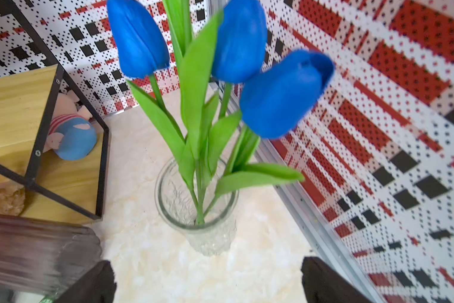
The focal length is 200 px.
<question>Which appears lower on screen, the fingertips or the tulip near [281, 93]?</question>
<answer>In the 2D image, the fingertips appear lower than the tulip near [281, 93].</answer>
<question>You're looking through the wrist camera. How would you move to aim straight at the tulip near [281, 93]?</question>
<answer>3.3 cm right and 7.3 cm up, then it's aligned.</answer>
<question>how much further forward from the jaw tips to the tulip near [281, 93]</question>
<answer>3.2 cm more.</answer>
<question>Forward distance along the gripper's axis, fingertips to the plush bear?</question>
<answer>30.4 cm.</answer>
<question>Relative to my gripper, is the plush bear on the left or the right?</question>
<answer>Left for the plush bear.</answer>
